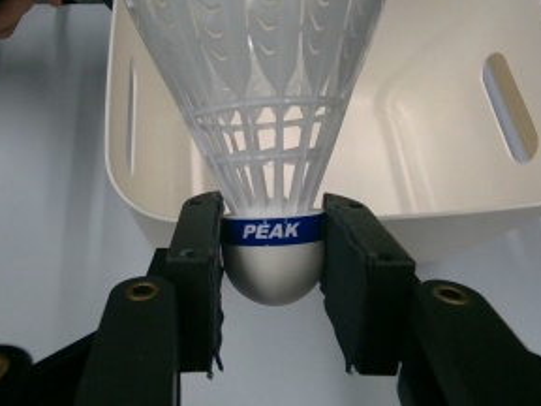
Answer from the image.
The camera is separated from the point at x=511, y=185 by 0.29 metres.
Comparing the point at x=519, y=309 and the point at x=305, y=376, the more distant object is the point at x=519, y=309.
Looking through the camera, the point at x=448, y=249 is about 0.29 metres away.
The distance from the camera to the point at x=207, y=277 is 0.07 metres.
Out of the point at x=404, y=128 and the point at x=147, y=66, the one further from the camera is the point at x=404, y=128.
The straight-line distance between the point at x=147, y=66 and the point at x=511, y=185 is 0.26 metres.
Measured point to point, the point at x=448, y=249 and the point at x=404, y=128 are 0.14 metres apart.
